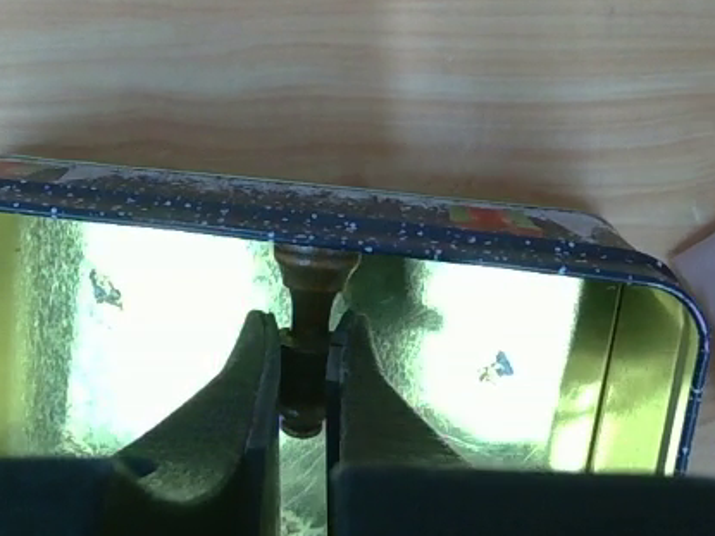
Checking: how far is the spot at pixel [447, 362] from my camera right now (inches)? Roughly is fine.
approx. 7 in

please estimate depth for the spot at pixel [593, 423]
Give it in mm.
approx. 184 mm

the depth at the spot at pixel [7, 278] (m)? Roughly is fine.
approx. 0.17 m

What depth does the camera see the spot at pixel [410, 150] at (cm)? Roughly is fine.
approx. 19 cm

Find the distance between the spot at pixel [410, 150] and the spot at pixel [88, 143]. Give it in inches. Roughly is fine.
approx. 3 in

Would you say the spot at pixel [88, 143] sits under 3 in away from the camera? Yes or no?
no

